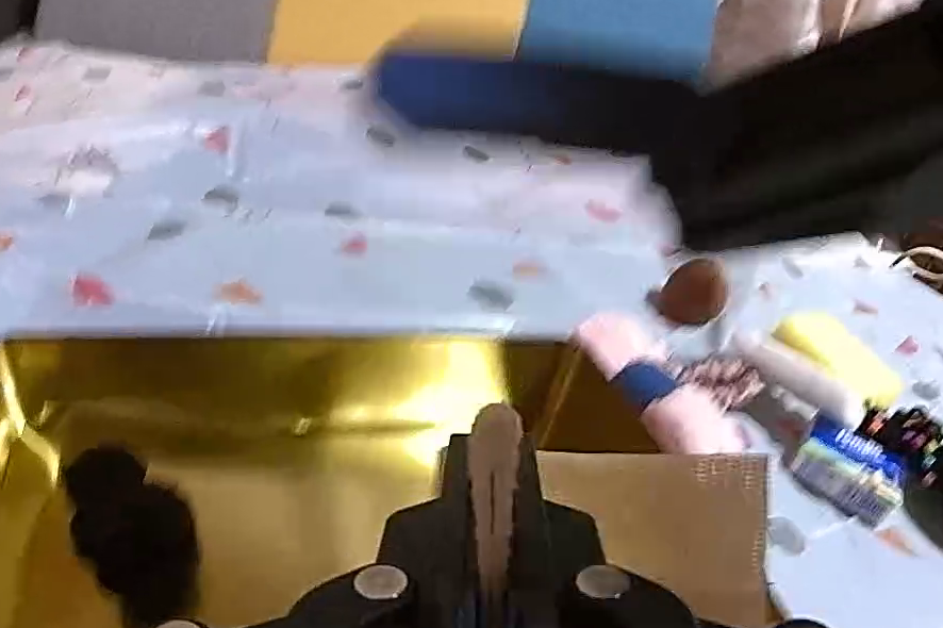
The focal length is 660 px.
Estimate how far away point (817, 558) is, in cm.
29.5
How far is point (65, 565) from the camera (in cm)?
19.1
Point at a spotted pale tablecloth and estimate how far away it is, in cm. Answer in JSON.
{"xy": [78, 227], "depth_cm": 37.0}
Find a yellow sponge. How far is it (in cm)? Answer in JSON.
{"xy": [842, 352], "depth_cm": 45.6}
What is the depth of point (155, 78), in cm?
64.6
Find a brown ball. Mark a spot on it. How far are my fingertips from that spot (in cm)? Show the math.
Where the fingertips would meet: pixel (488, 449), depth ≈ 13.1 cm
Brown ball: pixel (696, 290), depth ≈ 47.2 cm
Forward = object depth − fingertip depth = 47.2 − 13.1 = 34.1 cm
Right of the fingertips ≈ 15.5 cm
Down from the fingertips ≈ -2.6 cm
Distance = √(forward² + right² + down²) = √(34.1² + 15.5² + (-2.6)²) = 37.5 cm
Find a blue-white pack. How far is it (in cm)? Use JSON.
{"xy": [850, 474], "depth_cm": 33.4}
